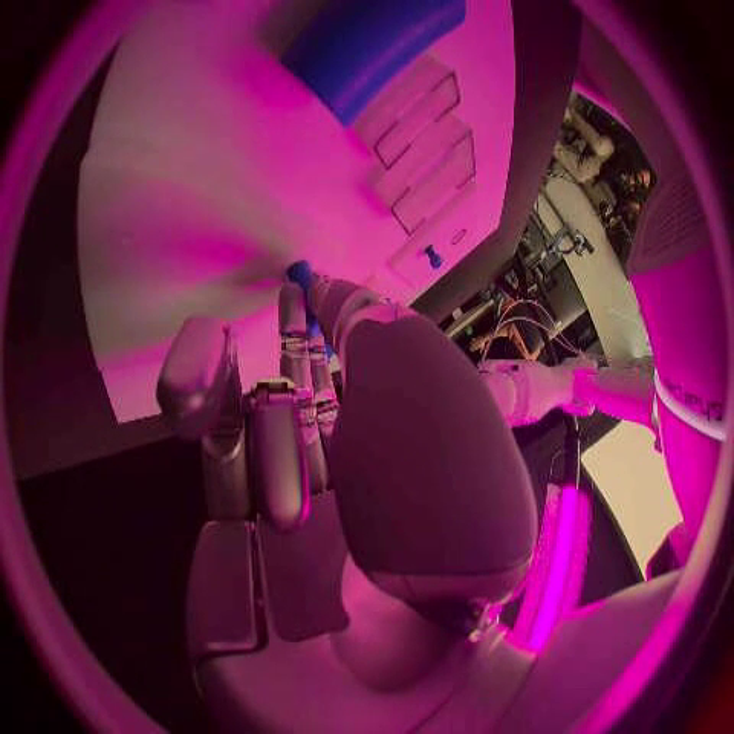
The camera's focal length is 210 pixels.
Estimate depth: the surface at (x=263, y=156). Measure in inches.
Around 2.6 inches.
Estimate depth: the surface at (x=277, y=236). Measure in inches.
Around 4.1 inches.
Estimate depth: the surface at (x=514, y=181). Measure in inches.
Around 6.9 inches.
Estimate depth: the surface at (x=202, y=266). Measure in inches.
Around 3.4 inches.
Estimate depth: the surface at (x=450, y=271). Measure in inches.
Around 12.9 inches.
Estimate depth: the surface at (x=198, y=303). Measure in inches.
Around 4.0 inches.
